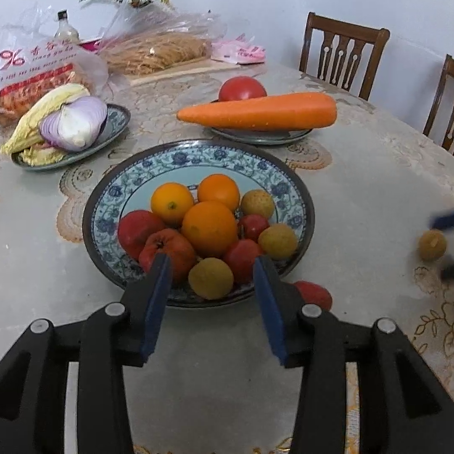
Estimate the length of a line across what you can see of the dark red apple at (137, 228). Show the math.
Real size ≈ 2.9 cm
Endpoints: (122, 247), (152, 213)
Apparent size = √((152 − 122)² + (247 − 213)²) = 45 px
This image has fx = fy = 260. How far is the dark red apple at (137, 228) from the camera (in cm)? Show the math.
Depth = focal length × real size / apparent size = 260 × 2.9 / 45 = 16.8 cm
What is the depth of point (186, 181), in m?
0.232
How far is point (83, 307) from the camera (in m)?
0.143
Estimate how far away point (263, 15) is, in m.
1.099
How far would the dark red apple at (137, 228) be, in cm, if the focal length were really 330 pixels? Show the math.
Depth = focal length × real size / apparent size = 330 × 2.9 / 45 = 21.3 cm
